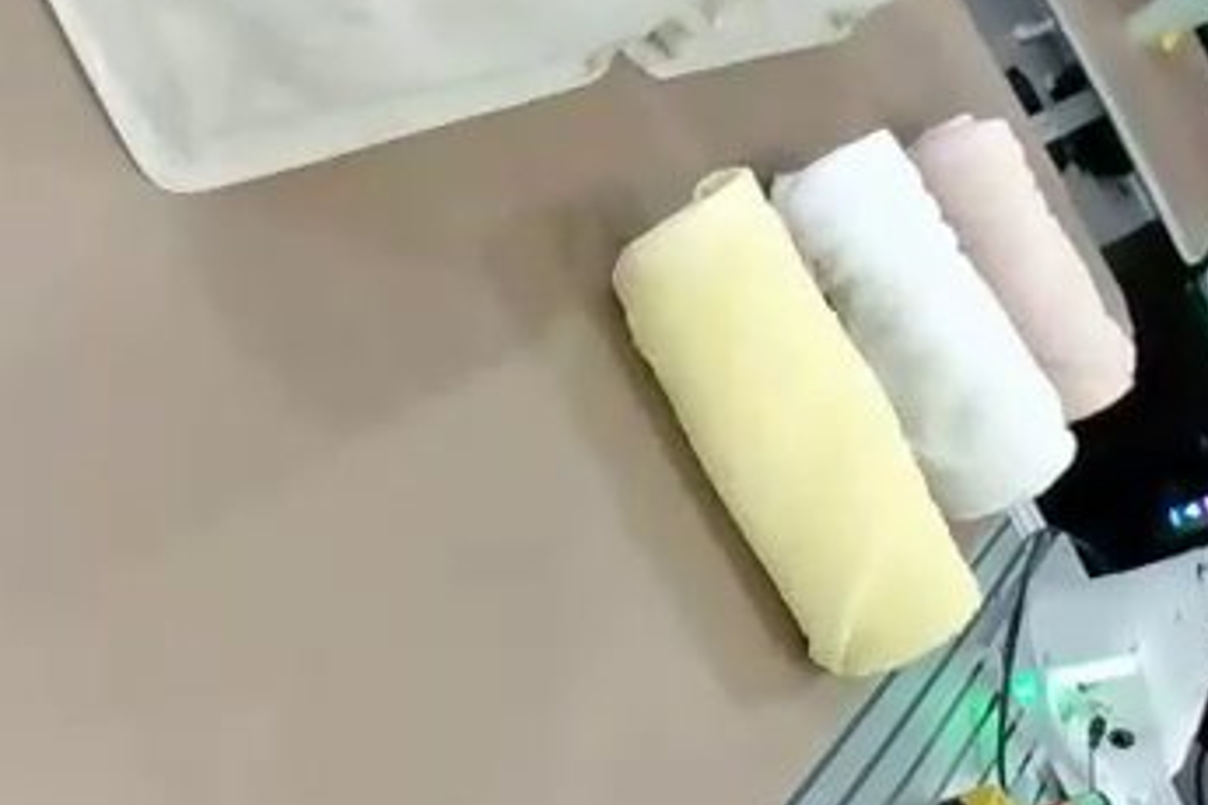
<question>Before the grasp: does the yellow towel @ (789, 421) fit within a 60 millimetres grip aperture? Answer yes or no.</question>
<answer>No.</answer>
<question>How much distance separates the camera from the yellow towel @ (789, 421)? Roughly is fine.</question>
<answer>513 millimetres.</answer>
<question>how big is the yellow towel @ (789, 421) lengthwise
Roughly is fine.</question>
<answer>207 millimetres.</answer>
